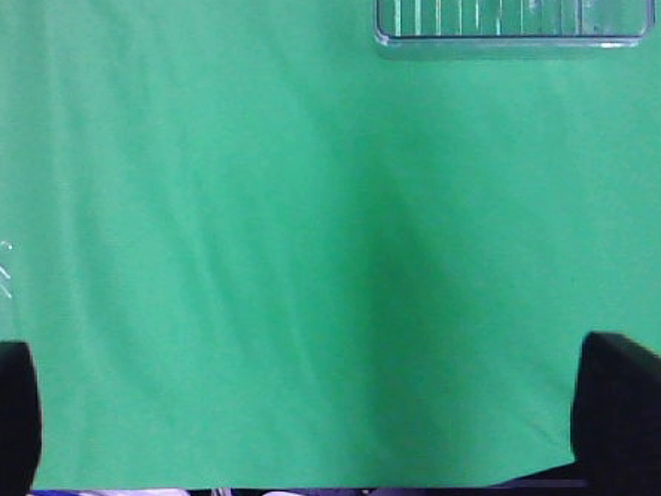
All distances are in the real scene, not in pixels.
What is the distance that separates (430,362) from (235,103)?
0.563ft

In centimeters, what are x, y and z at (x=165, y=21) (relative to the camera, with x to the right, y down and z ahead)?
(-9.0, -12.4, 39.4)

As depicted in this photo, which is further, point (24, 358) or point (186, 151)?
point (186, 151)

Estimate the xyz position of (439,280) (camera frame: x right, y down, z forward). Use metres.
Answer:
(0.057, 0.017, 0.390)

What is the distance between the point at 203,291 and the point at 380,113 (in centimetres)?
13.4

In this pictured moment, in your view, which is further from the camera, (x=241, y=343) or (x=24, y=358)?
(x=241, y=343)

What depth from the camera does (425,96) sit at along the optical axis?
1.303 ft

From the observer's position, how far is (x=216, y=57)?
0.394 m

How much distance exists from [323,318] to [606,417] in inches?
10.88

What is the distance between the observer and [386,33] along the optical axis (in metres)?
0.398

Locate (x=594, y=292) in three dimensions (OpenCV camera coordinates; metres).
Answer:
(0.138, 0.023, 0.393)

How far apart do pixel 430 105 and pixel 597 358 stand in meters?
0.297

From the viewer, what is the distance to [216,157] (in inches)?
15.37

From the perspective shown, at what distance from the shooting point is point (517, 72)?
40.0 centimetres

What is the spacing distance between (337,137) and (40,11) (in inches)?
6.96

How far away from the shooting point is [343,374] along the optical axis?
38.4 centimetres

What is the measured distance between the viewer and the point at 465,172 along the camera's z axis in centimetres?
39.5

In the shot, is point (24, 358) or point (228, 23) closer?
point (24, 358)

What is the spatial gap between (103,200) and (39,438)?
0.279 meters

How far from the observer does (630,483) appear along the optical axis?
0.356 feet

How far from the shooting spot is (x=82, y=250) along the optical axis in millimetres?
383
